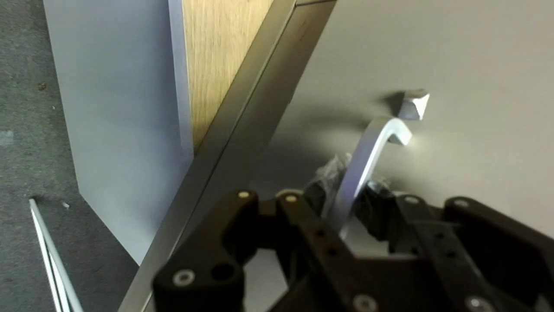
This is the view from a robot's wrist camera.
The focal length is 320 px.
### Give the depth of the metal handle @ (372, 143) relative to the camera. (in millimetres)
147 mm

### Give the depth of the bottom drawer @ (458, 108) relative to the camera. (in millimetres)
172 mm

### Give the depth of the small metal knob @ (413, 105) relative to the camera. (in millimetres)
180 mm

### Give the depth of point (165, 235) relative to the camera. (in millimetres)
320 mm

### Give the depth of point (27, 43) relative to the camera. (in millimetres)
901 mm

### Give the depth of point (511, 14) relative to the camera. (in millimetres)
179 mm

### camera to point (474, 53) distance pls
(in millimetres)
182 mm

